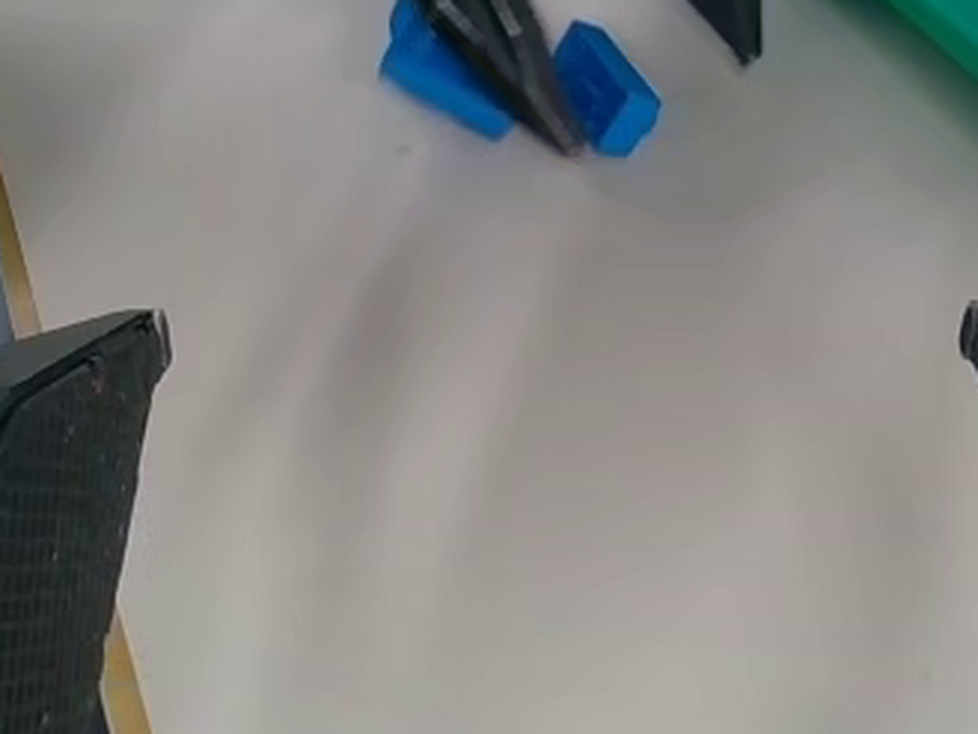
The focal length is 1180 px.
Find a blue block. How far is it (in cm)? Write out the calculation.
Position in the image: (613, 105)
Opposite edges: (575, 111), (631, 66)
Apparent span = √((631 - 575)² + (111 - 66)²) = 72 px
True span ≈ 1.5 cm
Depth = focal length × true span / apparent span = 1180 × 1.5 / 72 = 24.6 cm
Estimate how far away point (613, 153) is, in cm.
25.4
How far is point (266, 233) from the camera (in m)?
0.246
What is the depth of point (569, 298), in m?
0.229
